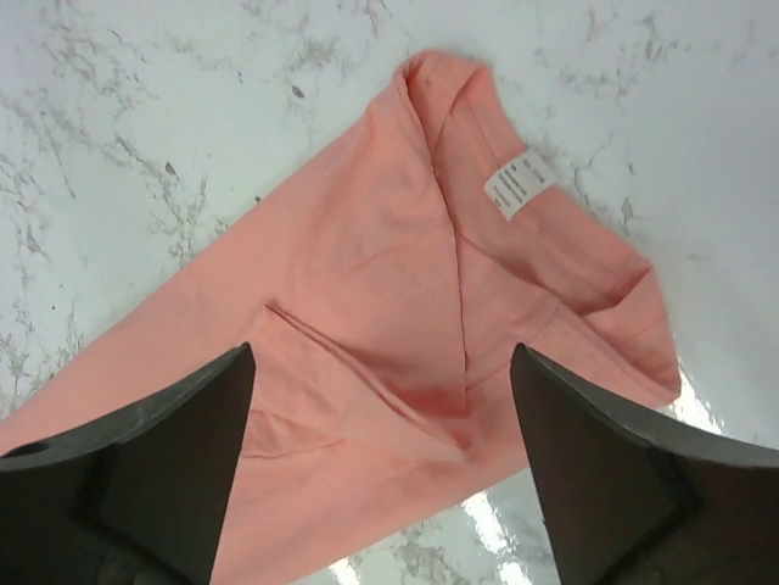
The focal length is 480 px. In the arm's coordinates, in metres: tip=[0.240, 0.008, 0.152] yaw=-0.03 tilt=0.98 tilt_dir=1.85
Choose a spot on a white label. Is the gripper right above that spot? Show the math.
White label: pixel (526, 176)
Going straight down, the gripper lands at: (485, 338)
Error right in the picture ≈ 0.026 m
Error up in the picture ≈ 0.092 m
Picture right, in the arm's axes = (cos(yaw), sin(yaw)) = (cos(-0.03), sin(-0.03)) = (1.000, -0.030)
Picture up, in the arm's axes = (-sin(yaw), cos(yaw)) = (0.030, 1.000)
Move = error right × picture right + error up × picture up = 0.026 × (1.000, -0.030) + 0.092 × (0.030, 1.000) = (0.029, 0.091) m
New position = tip + move = (0.240, 0.008) + (0.029, 0.091) = (0.269, 0.099) m
Length of the move = √(0.029² + 0.091²) = 0.096 m
Lined up (within 0.02 m)? 0.096 ≥ 0.02, so no
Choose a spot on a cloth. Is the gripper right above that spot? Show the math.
Cloth: pixel (382, 291)
Going straight down, the gripper lands at: (485, 338)
Error right in the picture ≈ -0.065 m
Error up in the picture ≈ 0.029 m
Picture right, in the arm's axes = (cos(yaw), sin(yaw)) = (cos(-0.03), sin(-0.03)) = (1.000, -0.030)
Picture up, in the arm's axes = (-sin(yaw), cos(yaw)) = (0.030, 1.000)
Move = error right × picture right + error up × picture up = -0.065 × (1.000, -0.030) + 0.029 × (0.030, 1.000) = (-0.064, 0.031) m
New position = tip + move = (0.240, 0.008) + (-0.064, 0.031) = (0.176, 0.039) m
Length of the move = √((-0.064)² + 0.031²) = 0.071 m
Lined up (within 0.02 m)? 0.071 ≥ 0.02, so no
